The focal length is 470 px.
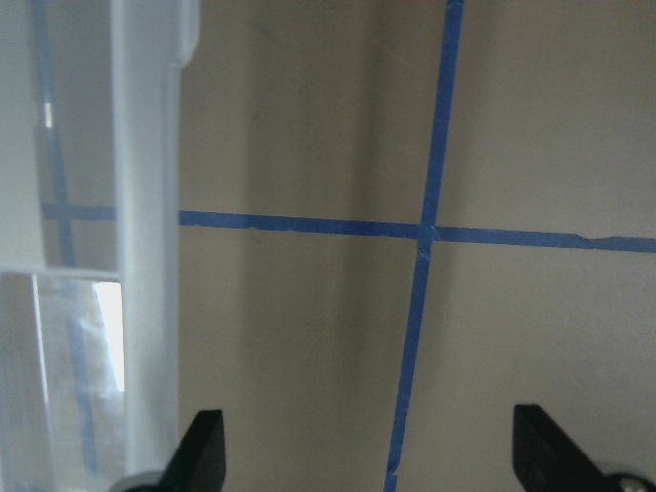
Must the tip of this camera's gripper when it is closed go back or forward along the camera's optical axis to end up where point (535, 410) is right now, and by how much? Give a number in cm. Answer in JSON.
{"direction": "back", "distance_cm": 2.1}

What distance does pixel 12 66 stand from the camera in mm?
277

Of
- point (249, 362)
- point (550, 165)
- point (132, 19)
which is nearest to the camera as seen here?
point (132, 19)

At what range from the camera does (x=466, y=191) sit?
309 mm

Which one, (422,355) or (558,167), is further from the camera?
(422,355)

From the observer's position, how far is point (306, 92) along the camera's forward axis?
0.286 m

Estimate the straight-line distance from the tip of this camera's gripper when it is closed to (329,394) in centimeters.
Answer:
20.5

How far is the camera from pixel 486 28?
277 mm

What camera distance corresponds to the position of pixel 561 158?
11.94 inches

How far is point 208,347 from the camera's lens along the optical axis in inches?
13.43

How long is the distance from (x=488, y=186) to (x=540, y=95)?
0.062 meters

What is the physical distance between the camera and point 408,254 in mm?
322

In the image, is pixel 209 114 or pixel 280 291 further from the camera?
pixel 280 291

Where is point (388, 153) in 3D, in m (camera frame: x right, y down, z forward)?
(0.035, -0.057, 0.300)

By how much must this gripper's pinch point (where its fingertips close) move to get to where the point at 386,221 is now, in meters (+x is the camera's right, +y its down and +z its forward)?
(0.024, -0.074, 0.155)

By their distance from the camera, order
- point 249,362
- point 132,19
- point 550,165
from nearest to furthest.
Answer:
point 132,19 < point 550,165 < point 249,362

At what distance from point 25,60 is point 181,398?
0.246 m

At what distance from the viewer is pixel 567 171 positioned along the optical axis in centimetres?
30.6

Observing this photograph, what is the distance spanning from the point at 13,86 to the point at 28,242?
99mm

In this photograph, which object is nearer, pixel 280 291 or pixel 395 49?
pixel 395 49

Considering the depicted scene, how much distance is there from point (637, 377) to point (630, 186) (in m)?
0.153

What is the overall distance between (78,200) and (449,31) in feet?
0.829

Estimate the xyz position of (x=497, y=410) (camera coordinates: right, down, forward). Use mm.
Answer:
(126, 130, 366)

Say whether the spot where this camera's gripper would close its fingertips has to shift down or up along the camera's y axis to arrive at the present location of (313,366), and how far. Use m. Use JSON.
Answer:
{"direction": "down", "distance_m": 0.031}

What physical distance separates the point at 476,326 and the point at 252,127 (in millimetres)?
207

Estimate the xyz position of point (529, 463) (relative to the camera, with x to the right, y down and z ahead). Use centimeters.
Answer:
(5.5, 6.3, 13.4)

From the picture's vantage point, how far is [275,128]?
0.293m
